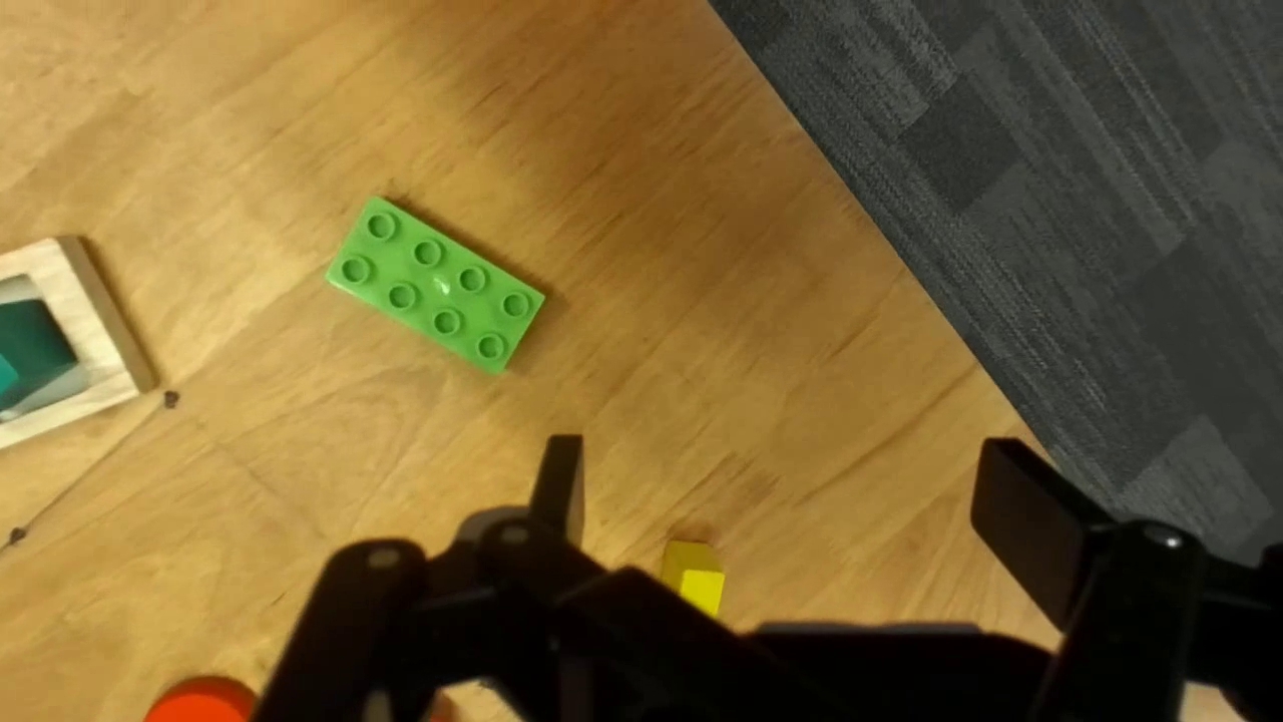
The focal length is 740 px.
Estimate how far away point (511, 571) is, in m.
0.106
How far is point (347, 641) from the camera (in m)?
0.090
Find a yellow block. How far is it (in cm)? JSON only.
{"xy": [693, 575], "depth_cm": 25.5}
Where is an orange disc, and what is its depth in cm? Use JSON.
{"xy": [211, 693], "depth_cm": 25.6}
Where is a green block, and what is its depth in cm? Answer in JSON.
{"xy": [403, 267], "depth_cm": 23.4}
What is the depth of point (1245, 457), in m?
1.311
